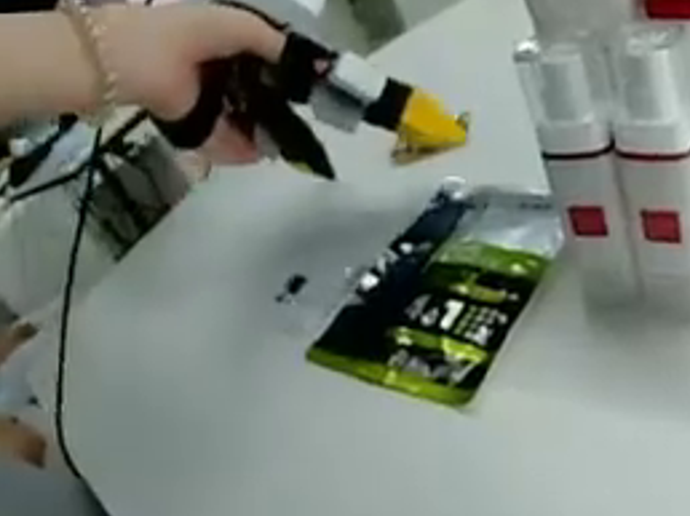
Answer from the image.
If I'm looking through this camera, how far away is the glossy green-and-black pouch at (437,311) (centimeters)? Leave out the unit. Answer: 28.1
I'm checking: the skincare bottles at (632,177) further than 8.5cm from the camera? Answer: Yes.
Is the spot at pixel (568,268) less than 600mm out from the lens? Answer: Yes.
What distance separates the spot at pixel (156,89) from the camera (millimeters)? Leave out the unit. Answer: 287
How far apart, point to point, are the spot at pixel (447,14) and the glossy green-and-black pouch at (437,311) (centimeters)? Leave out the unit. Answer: 74.1
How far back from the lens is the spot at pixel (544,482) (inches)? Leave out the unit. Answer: 7.2
